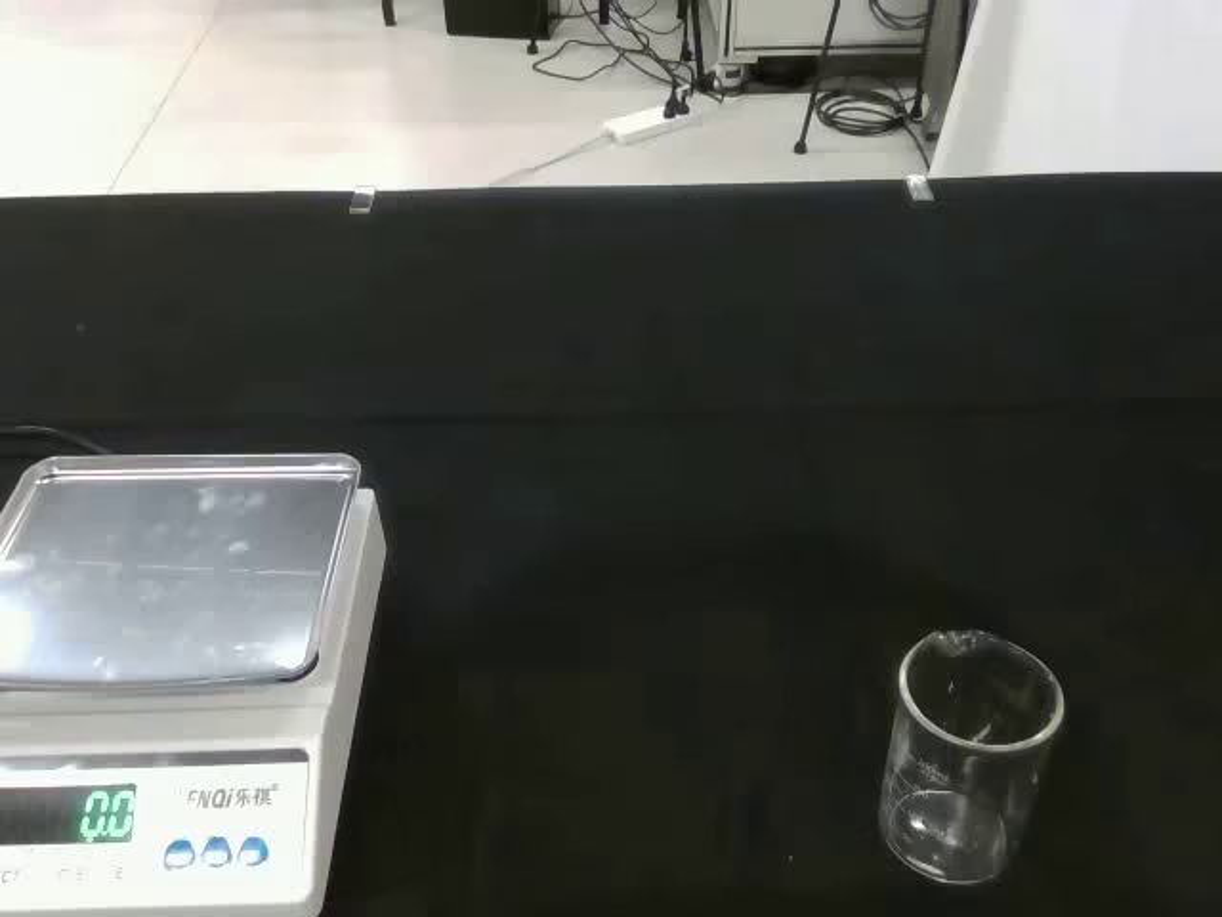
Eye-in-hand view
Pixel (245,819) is 4.3cm above the table.
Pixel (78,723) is 5.0cm above the table.
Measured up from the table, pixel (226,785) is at 4.5cm.
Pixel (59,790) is 4.5cm above the table.
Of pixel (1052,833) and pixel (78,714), pixel (78,714) is higher.
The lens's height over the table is 49.7cm.
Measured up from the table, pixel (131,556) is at 5.6cm.
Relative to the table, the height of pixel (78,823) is 4.3cm.
